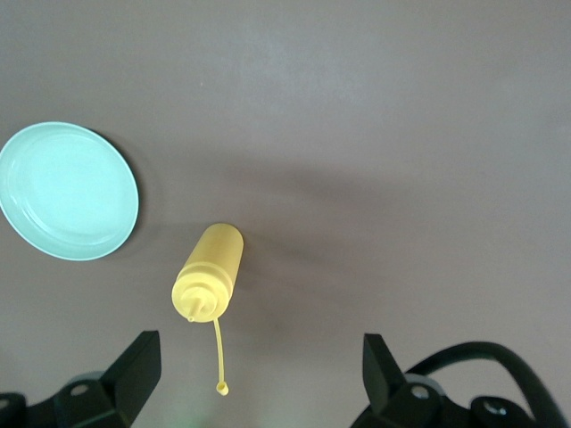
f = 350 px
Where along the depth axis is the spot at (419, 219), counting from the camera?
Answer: ~51.4 cm
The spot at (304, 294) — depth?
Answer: ~55.0 cm
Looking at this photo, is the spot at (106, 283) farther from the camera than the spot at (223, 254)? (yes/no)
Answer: Yes
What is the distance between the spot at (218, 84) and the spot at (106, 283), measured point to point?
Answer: ~35.6 cm
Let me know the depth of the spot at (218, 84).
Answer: ~46.1 cm
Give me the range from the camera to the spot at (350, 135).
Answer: ~47.9 cm
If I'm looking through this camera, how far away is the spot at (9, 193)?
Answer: ~48.7 cm
